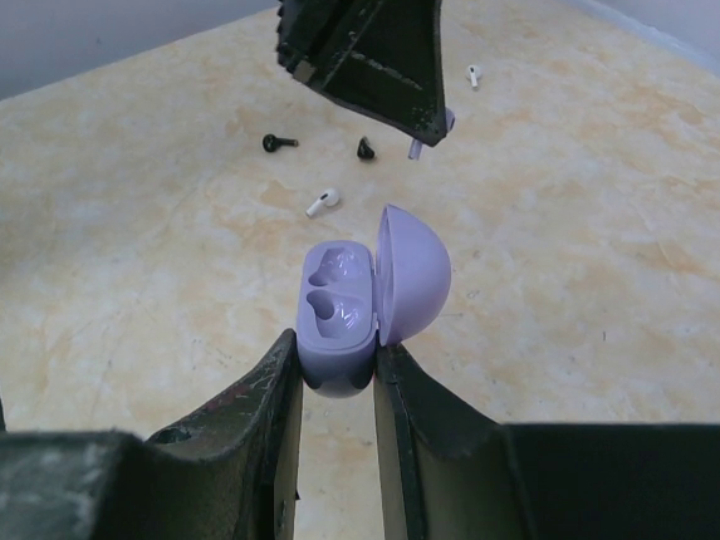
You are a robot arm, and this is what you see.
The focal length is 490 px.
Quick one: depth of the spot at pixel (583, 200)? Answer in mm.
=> It's about 409 millimetres away.
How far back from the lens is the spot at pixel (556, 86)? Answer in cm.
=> Maybe 51.0 centimetres.
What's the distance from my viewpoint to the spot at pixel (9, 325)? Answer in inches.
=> Around 14.1 inches.
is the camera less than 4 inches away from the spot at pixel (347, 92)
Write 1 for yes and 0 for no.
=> 0
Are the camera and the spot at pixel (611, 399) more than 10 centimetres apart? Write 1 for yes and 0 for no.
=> 1
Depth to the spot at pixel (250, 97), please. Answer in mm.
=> The camera is 525 millimetres from the spot at pixel (250, 97).
